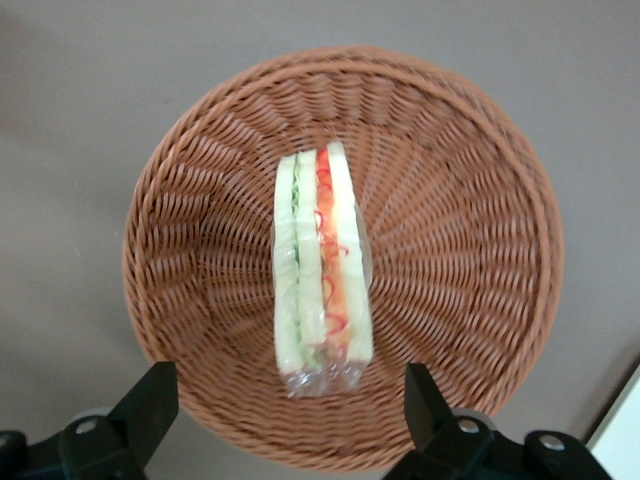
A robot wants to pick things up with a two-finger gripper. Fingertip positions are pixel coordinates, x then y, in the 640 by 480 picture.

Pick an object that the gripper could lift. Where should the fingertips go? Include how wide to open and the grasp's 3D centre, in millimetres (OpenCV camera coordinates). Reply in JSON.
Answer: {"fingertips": [[259, 297], [383, 284]], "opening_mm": 69, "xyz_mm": [-1, 25, 214]}

